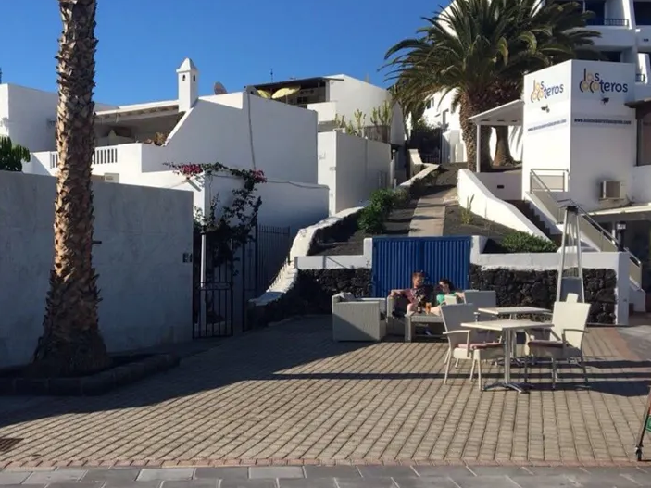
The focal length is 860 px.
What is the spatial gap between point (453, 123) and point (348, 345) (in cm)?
3049

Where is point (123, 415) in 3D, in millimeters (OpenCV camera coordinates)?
(-2255, 1917, 9427)

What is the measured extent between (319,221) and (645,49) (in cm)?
3008

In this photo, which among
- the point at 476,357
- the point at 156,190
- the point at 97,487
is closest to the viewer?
the point at 97,487

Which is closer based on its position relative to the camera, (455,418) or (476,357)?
(455,418)

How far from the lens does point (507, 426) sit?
9.04 metres

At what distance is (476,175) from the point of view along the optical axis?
30131 mm

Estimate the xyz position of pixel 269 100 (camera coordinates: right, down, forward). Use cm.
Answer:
(-208, -523, 3162)

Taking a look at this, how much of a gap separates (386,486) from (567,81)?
2404 cm

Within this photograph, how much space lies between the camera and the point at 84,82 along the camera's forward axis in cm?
1173

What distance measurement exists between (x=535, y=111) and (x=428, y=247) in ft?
39.4

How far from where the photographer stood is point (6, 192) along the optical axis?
1341 centimetres

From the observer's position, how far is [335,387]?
37.6 feet

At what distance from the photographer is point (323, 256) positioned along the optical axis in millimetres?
21492

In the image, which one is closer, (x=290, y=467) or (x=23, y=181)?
(x=290, y=467)

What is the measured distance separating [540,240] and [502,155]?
1625cm

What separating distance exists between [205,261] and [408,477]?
45.3 ft

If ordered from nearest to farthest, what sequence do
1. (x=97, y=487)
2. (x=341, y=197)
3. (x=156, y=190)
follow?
(x=97, y=487) < (x=156, y=190) < (x=341, y=197)

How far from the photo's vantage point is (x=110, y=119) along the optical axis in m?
33.3

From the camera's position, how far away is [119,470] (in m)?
6.94

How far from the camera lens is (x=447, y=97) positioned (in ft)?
149

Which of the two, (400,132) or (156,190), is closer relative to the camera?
(156,190)

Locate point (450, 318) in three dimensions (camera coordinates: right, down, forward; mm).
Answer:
(1746, 1047, 12297)
